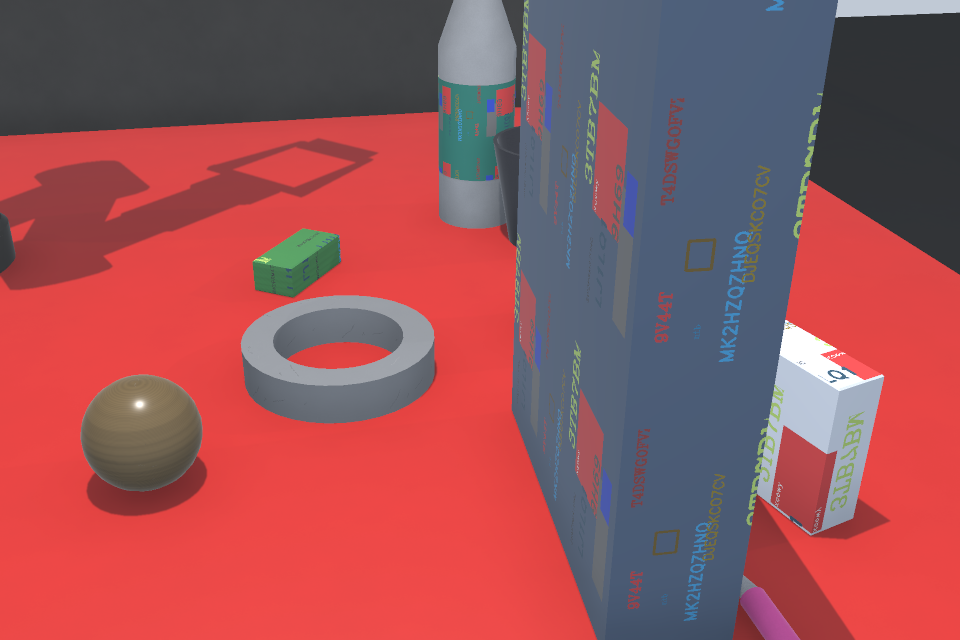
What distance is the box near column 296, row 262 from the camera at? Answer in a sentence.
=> That's 0.701 m.
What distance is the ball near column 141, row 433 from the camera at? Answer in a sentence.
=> That's 0.476 m.
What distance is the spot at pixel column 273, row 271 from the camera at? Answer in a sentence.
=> That's 0.700 m.
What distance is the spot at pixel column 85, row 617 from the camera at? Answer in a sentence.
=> That's 0.430 m.
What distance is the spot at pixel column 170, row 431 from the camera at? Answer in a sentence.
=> That's 0.483 m.
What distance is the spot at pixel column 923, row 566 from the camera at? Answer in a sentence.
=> That's 0.465 m.
